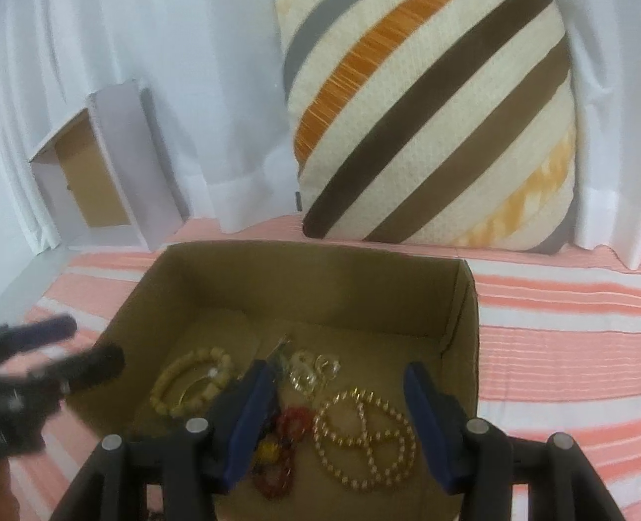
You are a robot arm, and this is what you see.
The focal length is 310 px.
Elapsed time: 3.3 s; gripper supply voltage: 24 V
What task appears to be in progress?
Handling jewellery in a box
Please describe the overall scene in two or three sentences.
An open cardboard box holding several pieces of beaded jewellery rests on a pink and white striped cloth, with dark gripper fingers reaching over it. Behind it are a cushion with diagonal stripes and a second, smaller box standing on its side. White curtains hang in the background.
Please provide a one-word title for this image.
Jewellery
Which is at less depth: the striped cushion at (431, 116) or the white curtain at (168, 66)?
The striped cushion
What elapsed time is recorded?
3.3 s
